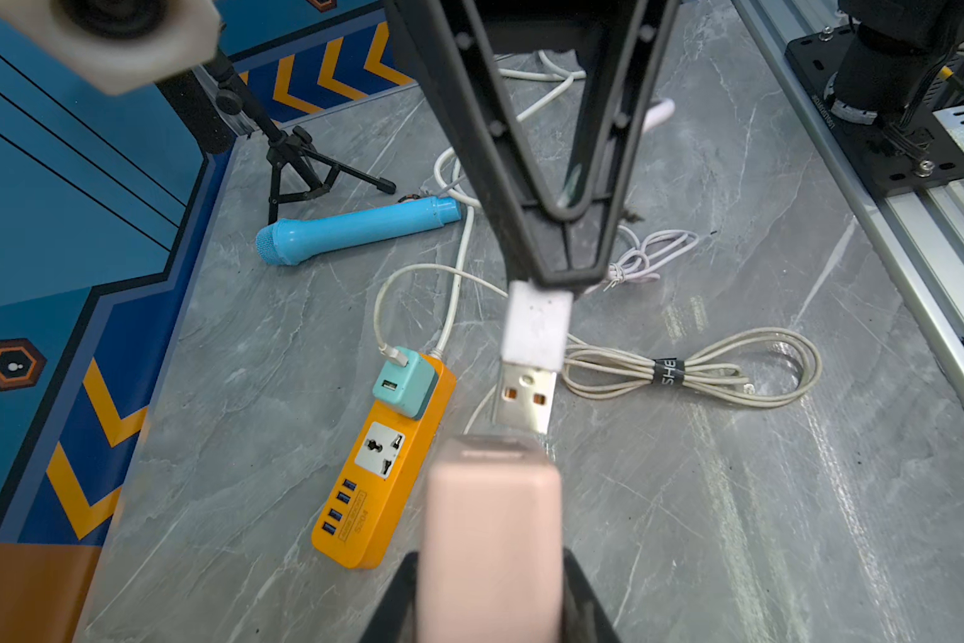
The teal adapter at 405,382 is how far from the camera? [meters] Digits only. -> 0.306
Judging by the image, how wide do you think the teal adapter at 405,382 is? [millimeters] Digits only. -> 43
